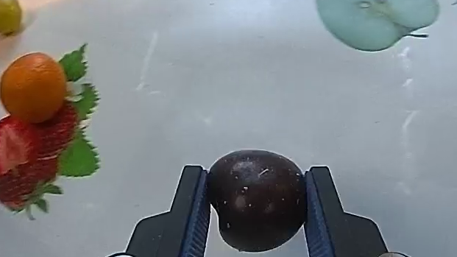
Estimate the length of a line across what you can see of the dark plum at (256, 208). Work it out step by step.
True span ~ 2.7 cm
Opposite edges: (256, 150), (256, 251)
Apparent span = 251 - 150 = 101 px
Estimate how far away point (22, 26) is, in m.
0.266
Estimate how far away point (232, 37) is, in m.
0.220
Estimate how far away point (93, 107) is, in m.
0.209
